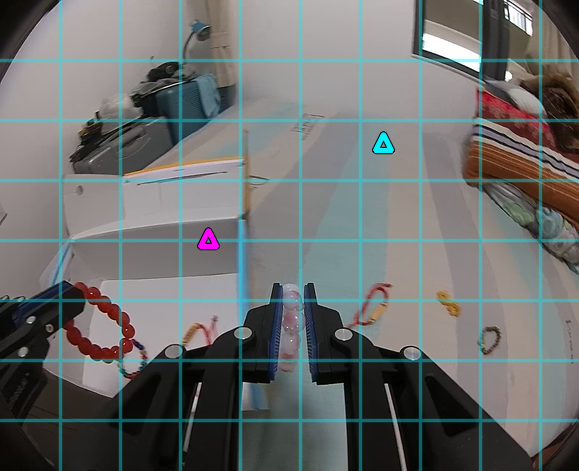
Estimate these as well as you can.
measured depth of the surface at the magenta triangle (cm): 30.2
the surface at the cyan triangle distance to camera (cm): 81.1
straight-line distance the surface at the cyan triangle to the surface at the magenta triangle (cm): 80.4
